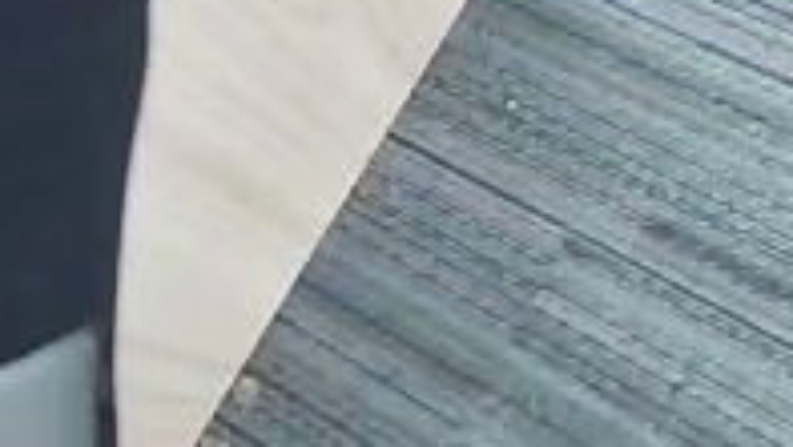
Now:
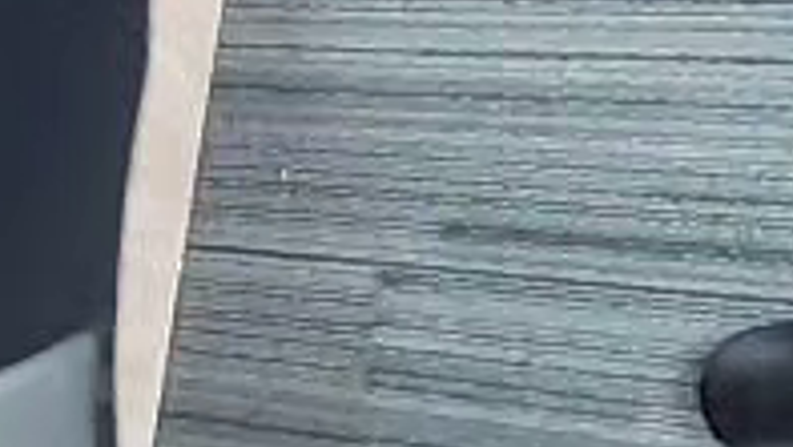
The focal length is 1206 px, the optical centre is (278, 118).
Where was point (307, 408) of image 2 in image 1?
[440, 336]
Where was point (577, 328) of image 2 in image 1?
[745, 376]
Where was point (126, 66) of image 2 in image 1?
on the gripper
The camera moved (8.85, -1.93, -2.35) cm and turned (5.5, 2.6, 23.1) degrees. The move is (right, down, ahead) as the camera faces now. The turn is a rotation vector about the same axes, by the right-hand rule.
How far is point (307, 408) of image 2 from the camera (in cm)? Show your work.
Match in image 1: (440, 336)
Lens distortion: small
With the camera's turn undone = (440, 336) rotated by (-5.5, -2.6, -23.1) degrees = (485, 381)
Shift in x = 485 − 307 = 178 px
Pixels from centre = 485 − 278 = 207 px
Depth = (focal length × move right − pixels from centre × move ahead) ÷ shift = (1206 × 8.85 − 207 × (-2.35)) ÷ 178 = (10673.1 − (-486.45)) ÷ 178 = 11159.55 ÷ 178 = 62.7 cm
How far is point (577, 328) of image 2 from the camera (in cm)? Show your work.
Match in image 1: (745, 376)
Lens distortion: small
With the camera's turn undone = (745, 376) rotated by (-5.5, -2.6, -23.1) degrees = (778, 295)
Shift in x = 778 − 577 = 201 px
Pixels from centre = 778 − 278 = 500 px
Depth = (focal length × move right − pixels from centre × move ahead) ÷ shift = (1206 × 8.85 − 500 × (-2.35)) ÷ 201 = (10673.1 − (-1175)) ÷ 201 = 11848.1 ÷ 201 = 58.9 cm
